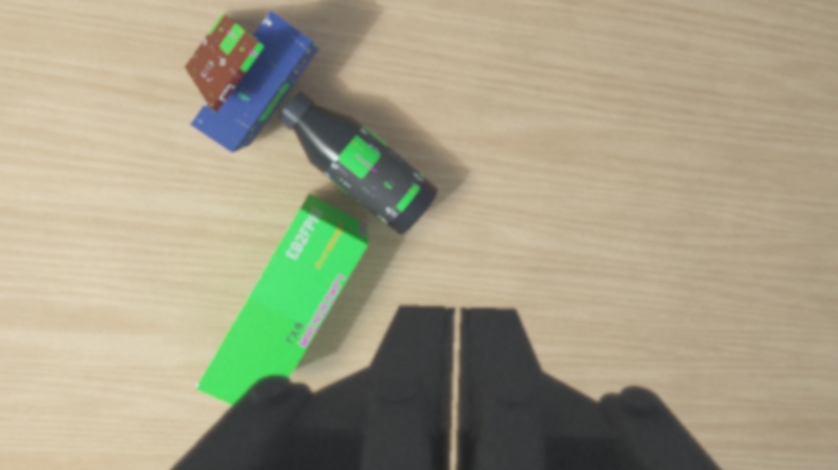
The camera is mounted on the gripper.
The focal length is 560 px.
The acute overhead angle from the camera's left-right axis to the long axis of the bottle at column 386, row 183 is 40°.
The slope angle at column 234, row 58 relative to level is 61°.
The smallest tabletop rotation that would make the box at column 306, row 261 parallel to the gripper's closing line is 60°.
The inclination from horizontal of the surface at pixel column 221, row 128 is 0°.
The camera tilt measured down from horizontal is 75°.
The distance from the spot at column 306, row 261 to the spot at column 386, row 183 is 8.3 cm.
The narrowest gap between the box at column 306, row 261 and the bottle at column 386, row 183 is 1.4 cm.
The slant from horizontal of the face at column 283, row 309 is 0°.
